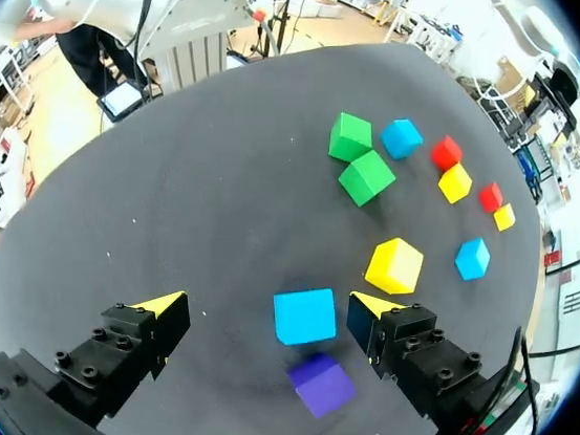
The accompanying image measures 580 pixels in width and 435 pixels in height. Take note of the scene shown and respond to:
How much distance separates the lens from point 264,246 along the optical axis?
0.153 m

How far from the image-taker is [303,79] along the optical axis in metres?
0.227

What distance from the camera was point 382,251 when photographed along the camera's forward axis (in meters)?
0.157

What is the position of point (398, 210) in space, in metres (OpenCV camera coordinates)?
(0.101, -0.007, 0.190)

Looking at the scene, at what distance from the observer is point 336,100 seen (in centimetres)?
22.5

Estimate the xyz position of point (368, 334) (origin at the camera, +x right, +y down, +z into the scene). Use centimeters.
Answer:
(3.4, 5.0, 8.1)

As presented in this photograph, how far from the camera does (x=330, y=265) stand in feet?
0.520

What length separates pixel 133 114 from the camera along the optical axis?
0.165 metres

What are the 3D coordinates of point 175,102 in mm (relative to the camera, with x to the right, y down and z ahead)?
(-113, -117, 179)

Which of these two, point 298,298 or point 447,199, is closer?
point 298,298

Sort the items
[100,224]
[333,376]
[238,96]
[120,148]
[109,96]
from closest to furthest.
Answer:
1. [333,376]
2. [100,224]
3. [120,148]
4. [238,96]
5. [109,96]

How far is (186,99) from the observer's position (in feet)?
0.600

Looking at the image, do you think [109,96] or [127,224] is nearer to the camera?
[127,224]

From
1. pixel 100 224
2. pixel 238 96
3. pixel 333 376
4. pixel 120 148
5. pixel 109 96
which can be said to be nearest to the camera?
pixel 333 376

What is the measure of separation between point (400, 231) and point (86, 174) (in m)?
0.292

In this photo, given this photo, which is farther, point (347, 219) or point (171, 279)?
point (347, 219)

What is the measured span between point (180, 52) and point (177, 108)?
34.4 cm

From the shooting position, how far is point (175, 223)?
0.143 meters

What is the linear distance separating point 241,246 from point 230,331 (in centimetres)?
5.9

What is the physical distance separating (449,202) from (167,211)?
11.39 inches

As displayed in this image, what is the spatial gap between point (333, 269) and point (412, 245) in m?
0.086

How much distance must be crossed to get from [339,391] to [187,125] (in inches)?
9.32

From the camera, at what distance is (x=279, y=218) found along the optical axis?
0.532 feet
